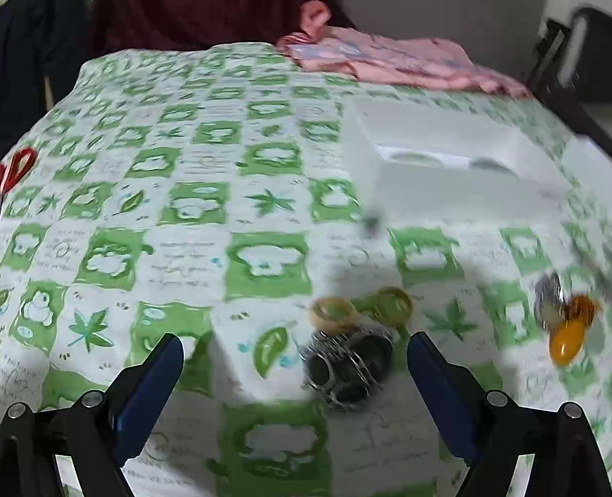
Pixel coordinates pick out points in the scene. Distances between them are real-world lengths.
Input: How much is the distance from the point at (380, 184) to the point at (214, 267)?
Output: 10.4 cm
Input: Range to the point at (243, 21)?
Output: 44.6 cm
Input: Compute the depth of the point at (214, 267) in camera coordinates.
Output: 15.6 cm
